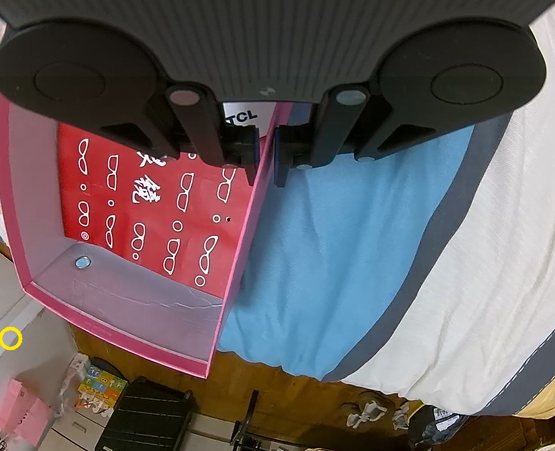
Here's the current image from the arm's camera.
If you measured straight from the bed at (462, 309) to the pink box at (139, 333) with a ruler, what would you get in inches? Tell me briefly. They're about 12.7 in apart.
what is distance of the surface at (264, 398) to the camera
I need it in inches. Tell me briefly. 43.5 in from the camera.
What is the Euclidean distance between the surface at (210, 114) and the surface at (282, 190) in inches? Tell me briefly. About 6.6 in, straight-line.
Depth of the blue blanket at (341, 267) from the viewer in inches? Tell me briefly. Approximately 10.1 in.
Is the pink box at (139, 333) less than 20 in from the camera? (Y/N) Y
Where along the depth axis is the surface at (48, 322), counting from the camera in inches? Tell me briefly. I'd say 39.4 in.
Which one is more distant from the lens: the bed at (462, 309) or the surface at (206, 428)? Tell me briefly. The surface at (206, 428) is deeper.
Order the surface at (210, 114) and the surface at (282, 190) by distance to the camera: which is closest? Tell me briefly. The surface at (210, 114) sits closer.
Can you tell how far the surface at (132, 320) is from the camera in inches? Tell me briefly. Maybe 8.4 in.
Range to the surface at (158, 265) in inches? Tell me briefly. That's 10.0 in.
